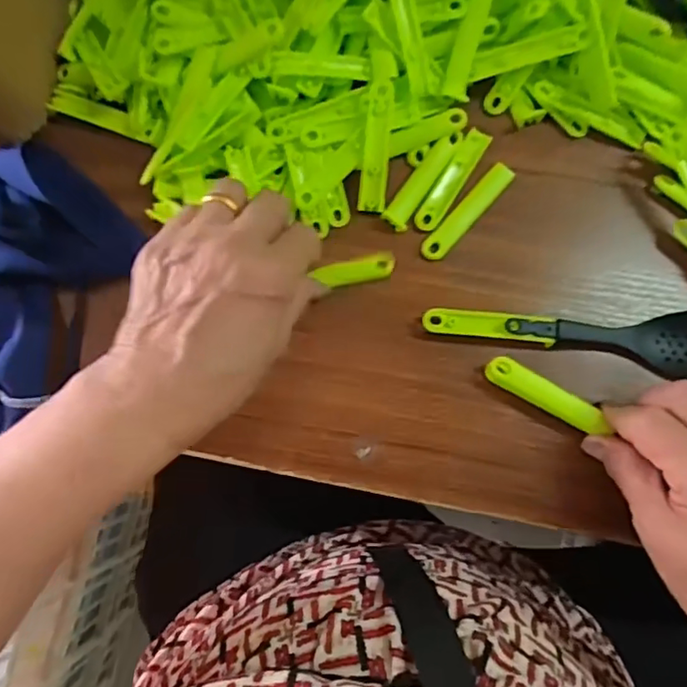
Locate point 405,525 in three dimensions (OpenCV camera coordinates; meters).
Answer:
(0.046, 0.135, 0.412)

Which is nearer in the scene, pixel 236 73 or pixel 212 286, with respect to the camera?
pixel 212 286

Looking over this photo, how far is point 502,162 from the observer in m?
0.35

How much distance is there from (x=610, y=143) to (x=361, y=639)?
0.33 m

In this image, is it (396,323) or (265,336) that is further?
(396,323)

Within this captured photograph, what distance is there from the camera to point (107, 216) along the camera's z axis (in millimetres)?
352

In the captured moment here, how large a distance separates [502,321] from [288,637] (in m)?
0.20

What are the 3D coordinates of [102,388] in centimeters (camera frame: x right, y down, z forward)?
(-10.7, 2.0, 24.7)

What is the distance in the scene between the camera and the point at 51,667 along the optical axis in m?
0.69

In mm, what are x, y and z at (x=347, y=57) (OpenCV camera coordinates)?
(2, -177, 344)

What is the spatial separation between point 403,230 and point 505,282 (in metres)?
0.07

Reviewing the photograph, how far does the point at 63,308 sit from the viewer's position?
0.34m

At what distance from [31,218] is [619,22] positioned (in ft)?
1.21

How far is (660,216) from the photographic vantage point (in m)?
0.34

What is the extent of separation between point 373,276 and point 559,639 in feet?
0.76

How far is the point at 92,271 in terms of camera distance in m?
0.34

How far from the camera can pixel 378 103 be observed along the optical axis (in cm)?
33.1

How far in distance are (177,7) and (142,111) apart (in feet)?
0.22

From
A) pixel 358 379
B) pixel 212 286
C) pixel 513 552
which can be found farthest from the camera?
pixel 513 552

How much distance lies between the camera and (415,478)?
0.32m

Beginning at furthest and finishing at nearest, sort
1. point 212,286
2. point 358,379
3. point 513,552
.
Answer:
1. point 513,552
2. point 358,379
3. point 212,286

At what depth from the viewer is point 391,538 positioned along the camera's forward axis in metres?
0.40
